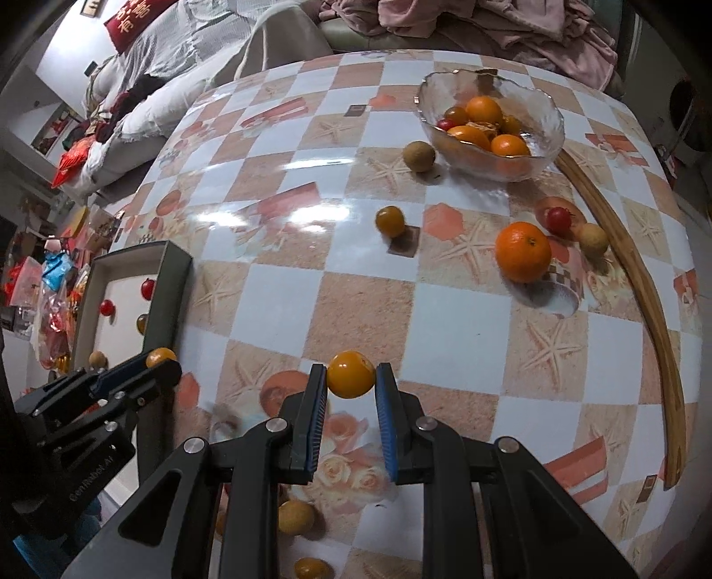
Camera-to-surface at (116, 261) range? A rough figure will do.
About 10 inches from the camera.
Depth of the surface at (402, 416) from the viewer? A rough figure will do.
It's about 3 inches away.
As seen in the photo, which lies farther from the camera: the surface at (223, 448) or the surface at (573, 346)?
The surface at (573, 346) lies farther out.
